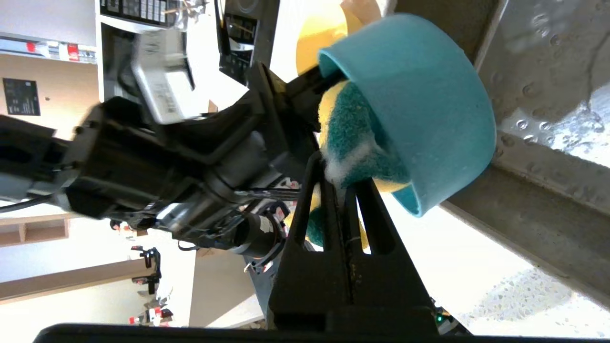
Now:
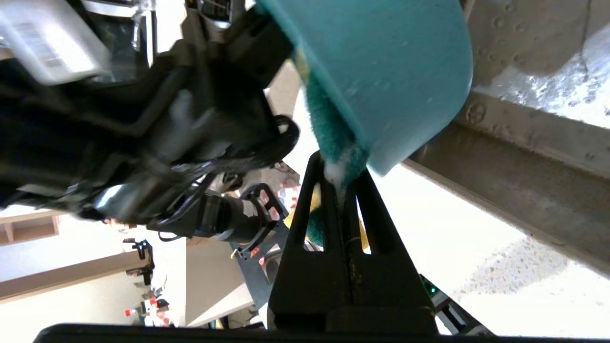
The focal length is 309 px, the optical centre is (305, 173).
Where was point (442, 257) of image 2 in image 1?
[453, 283]
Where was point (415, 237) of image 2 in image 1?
[428, 261]
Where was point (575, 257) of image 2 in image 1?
[579, 290]
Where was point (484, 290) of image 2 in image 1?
[492, 317]
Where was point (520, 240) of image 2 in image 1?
[527, 270]
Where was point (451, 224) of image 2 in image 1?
[462, 251]
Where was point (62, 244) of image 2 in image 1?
[71, 247]
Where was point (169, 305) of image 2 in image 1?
[173, 316]
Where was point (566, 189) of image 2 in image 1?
[574, 225]
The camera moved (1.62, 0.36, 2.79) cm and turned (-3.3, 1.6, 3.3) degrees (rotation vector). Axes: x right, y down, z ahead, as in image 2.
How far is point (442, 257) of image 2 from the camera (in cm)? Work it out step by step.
In image 1: (453, 283)
Lens distortion: small
Without the rotation = (453, 283) rotated by (3.3, -1.6, -3.3) degrees = (445, 254)
Shift in x = 445 − 442 = 3 px, too small to triangulate
Estimated depth ≈ 29.7 cm
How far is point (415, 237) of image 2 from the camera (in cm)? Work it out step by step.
In image 1: (428, 261)
Lens distortion: small
Without the rotation = (428, 261) rotated by (3.3, -1.6, -3.3) degrees = (421, 234)
Shift in x = 421 − 415 = 6 px, too small to triangulate
Estimated depth ≈ 32.0 cm
